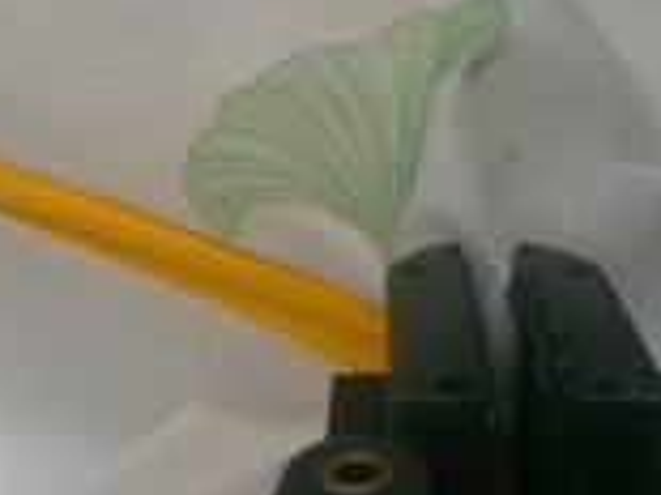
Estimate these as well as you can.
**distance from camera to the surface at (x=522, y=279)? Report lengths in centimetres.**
10.5 cm.

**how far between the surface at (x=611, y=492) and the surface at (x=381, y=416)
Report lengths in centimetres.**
2.2 cm.

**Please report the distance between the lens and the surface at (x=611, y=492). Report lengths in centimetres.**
7.6 cm.

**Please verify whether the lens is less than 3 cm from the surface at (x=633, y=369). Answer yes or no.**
No.

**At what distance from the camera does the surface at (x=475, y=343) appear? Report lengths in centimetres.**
8.6 cm.

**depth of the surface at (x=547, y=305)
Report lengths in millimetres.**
92 mm.

